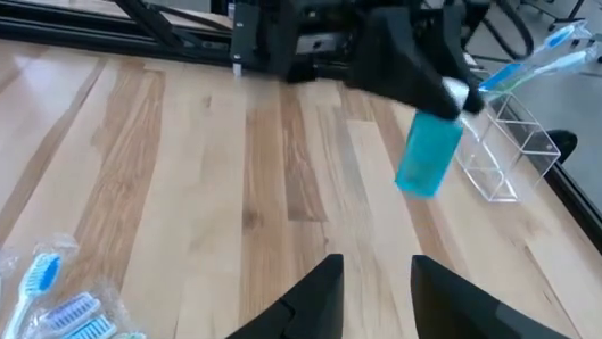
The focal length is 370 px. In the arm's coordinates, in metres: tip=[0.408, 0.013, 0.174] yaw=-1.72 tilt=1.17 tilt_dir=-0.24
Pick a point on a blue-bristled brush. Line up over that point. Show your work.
Blue-bristled brush: at (40, 277)
Going straight down, the gripper lands: below the image
Offset right in the image ≈ -0.183 m
Offset up in the image ≈ 0.076 m
Image right, in the arm's axes = (cos(yaw), sin(yaw)) = (cos(-1.72), sin(-1.72)) = (-0.149, -0.989)
Image up, in the arm's axes = (-sin(yaw), cos(yaw)) = (0.989, -0.149)
Move = offset right * image right + offset up * image up = -0.183 * (-0.149, -0.989) + 0.076 * (0.989, -0.149) = (0.102, 0.170) m
Goal = tip + move = (0.408, 0.013) + (0.102, 0.170) = (0.510, 0.183) m
Length of the move = sqrt(0.102^2 + 0.170^2) = 0.198 m
Already lined up (within 0.02 m)? 0.198 >= 0.02, so no
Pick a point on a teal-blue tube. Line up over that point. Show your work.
Teal-blue tube: at (435, 132)
Going straight down, the gripper lands: below the image
Offset right in the image ≈ 0.063 m
Offset up in the image ≈ 0.155 m
Image right, in the arm's axes = (cos(yaw), sin(yaw)) = (cos(-1.72), sin(-1.72)) = (-0.149, -0.989)
Image up, in the arm's axes = (-sin(yaw), cos(yaw)) = (0.989, -0.149)
Move = offset right * image right + offset up * image up = 0.063 * (-0.149, -0.989) + 0.155 * (0.989, -0.149) = (0.144, -0.085) m
Goal = tip + move = (0.408, 0.013) + (0.144, -0.085) = (0.552, -0.072) m
Length of the move = sqrt(0.144^2 + (-0.085)^2) = 0.167 m
Already lined up (within 0.02 m)? 0.167 >= 0.02, so no
